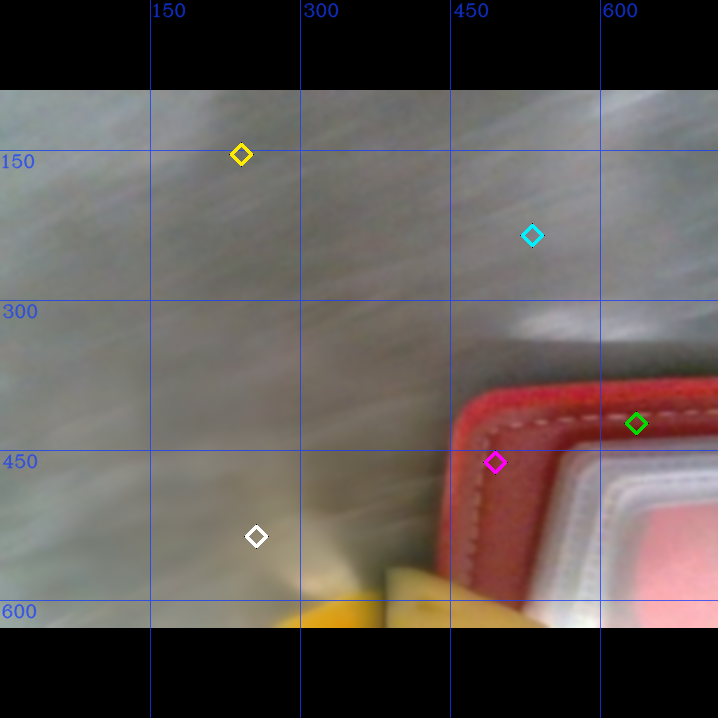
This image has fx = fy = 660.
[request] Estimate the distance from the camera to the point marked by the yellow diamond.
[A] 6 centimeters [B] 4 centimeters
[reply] [A]
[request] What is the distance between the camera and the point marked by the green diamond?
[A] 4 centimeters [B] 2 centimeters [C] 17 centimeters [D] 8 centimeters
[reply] [D]
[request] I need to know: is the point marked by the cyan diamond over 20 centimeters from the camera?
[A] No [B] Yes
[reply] [A]
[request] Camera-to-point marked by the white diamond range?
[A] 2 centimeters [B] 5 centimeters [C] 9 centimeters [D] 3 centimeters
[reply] [C]
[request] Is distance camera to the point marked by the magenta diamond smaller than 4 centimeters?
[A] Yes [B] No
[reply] [B]
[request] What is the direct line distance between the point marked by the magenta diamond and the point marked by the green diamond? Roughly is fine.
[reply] 2 centimeters.
